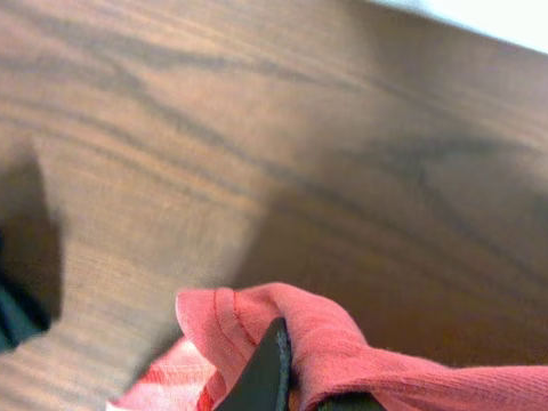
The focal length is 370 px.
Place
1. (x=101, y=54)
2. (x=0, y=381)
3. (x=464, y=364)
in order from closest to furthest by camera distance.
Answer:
(x=464, y=364)
(x=0, y=381)
(x=101, y=54)

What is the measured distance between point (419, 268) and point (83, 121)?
223 mm

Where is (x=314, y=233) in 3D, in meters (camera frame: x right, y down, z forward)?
(0.024, 0.016, 0.214)

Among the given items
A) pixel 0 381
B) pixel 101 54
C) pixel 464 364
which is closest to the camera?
pixel 464 364

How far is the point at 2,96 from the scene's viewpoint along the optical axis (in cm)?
25.0

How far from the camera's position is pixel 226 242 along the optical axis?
0.217 meters

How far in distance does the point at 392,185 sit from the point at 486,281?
7.5cm

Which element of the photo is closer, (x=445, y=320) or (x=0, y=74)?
(x=445, y=320)

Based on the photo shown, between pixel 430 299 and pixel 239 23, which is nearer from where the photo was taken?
pixel 430 299

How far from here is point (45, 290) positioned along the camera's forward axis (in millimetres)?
221

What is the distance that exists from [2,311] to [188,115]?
0.142 metres

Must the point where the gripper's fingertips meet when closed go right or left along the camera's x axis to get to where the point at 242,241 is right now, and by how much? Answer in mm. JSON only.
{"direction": "left", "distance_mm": 23}

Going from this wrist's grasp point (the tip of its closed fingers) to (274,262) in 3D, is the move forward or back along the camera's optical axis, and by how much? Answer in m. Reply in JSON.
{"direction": "forward", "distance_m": 0.117}

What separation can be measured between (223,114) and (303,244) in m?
0.095

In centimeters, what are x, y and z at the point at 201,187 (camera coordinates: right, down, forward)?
(-4.3, -1.1, 22.5)

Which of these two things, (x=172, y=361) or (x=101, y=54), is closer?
(x=172, y=361)

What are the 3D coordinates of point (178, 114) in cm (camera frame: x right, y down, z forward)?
(-5.9, -5.7, 23.6)

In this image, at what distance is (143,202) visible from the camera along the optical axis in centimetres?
22.7

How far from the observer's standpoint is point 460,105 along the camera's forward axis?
0.221 metres

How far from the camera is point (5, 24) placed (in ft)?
0.856

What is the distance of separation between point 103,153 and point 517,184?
0.823 feet

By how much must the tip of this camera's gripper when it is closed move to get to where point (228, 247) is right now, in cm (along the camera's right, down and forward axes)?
(-3.1, -1.0, 12.2)

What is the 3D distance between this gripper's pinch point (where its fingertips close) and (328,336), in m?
0.017

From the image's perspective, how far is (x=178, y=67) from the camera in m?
0.243

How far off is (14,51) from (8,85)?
0.024 meters

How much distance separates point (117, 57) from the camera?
248 mm

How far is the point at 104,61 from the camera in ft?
0.816
